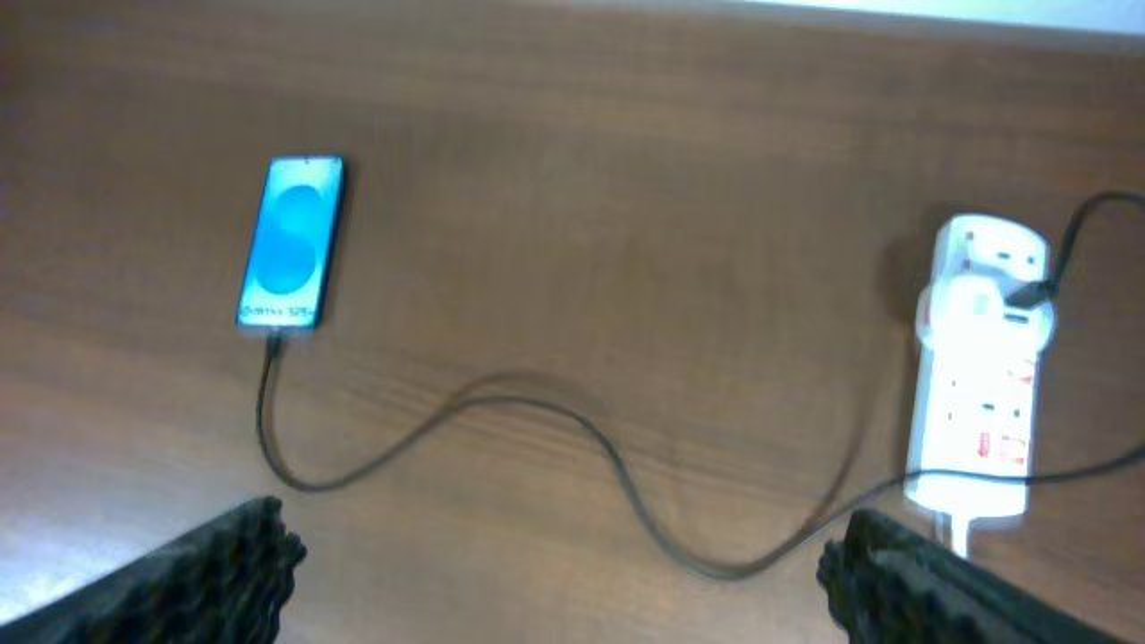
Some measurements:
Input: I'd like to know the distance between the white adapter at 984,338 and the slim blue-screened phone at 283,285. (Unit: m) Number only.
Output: 0.523
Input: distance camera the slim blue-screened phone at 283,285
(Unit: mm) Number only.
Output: 493
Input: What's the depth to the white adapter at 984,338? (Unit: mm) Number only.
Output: 363
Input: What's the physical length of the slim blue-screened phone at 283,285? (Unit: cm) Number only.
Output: 16.0
